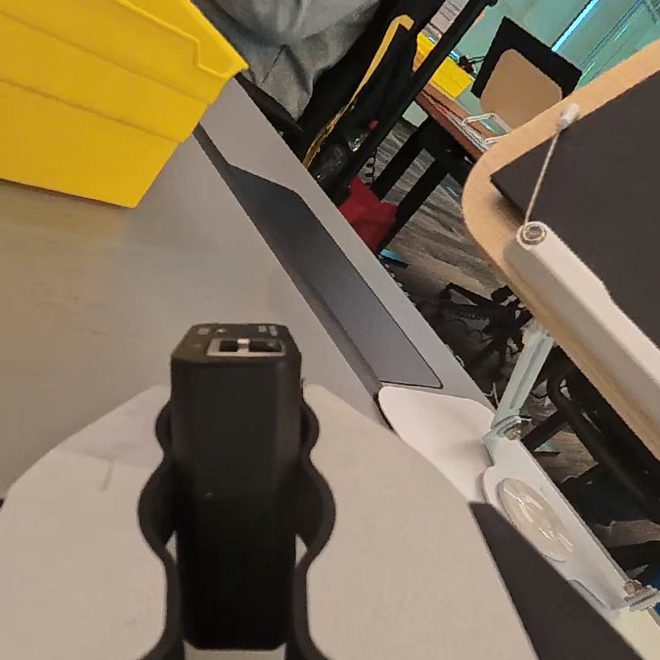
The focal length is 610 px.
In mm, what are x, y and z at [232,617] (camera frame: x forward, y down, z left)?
(98, 50, 17)

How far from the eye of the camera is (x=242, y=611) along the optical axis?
0.323 ft

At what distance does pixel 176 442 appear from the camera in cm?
9.5

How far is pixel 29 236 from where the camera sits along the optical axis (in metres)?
0.293

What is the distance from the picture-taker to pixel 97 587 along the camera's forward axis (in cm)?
7.0

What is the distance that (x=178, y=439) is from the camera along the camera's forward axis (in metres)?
0.095

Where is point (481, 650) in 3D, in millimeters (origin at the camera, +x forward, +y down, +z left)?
(69, 38, -17)

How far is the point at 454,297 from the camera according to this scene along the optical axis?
139.33 inches

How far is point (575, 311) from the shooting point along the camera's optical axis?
1.013 ft

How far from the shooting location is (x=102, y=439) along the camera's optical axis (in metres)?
0.101

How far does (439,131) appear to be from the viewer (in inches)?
108.78
